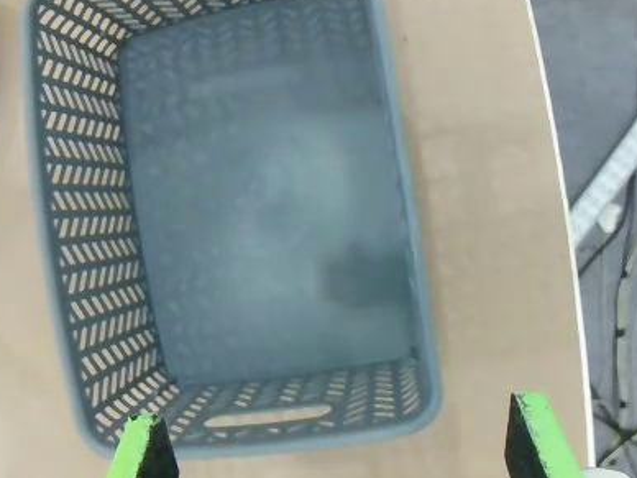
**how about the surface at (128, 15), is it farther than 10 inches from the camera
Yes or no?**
yes

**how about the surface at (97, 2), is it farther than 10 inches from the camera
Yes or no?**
yes

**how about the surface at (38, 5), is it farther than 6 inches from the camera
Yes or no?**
yes

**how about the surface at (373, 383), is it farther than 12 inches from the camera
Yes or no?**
yes

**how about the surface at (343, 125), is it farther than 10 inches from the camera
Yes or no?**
yes

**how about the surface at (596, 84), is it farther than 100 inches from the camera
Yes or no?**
no

